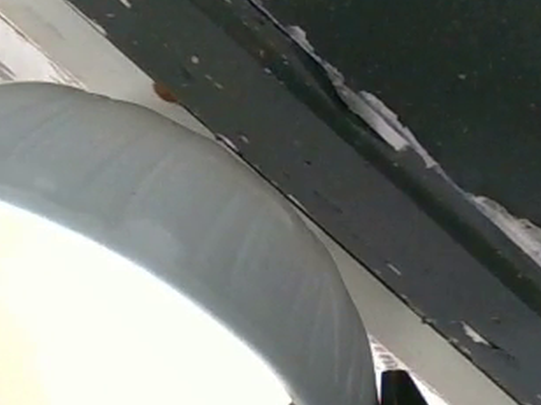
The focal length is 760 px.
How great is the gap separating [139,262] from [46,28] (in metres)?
0.158

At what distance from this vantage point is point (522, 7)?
0.114 m

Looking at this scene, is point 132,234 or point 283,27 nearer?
point 132,234

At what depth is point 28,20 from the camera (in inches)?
9.21

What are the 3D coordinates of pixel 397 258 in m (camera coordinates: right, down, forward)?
(0.034, 0.015, 0.195)

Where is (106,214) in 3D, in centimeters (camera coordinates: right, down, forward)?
(-1.9, 0.2, 9.5)

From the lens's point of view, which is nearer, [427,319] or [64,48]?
[427,319]

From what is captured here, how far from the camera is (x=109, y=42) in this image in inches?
8.21

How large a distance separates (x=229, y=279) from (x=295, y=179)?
0.103m

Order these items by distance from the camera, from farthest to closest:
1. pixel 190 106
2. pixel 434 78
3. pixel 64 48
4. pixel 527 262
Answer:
pixel 64 48 > pixel 190 106 > pixel 527 262 > pixel 434 78

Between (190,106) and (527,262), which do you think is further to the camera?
(190,106)

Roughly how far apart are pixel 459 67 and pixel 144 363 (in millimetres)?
97

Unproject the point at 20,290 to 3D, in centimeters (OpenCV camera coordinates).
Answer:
(-5.3, 1.9, 17.1)

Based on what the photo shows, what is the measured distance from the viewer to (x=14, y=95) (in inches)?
4.34

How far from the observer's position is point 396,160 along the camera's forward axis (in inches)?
6.40

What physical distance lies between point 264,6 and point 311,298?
2.77 inches

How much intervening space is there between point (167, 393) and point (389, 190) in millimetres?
69

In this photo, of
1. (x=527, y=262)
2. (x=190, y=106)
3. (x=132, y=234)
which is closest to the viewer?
(x=132, y=234)

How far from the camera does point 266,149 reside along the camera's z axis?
197mm

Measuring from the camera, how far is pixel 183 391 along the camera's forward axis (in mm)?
174

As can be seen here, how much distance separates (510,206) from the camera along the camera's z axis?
0.483 ft

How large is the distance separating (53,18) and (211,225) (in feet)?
0.469

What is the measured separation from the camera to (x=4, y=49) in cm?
25.7
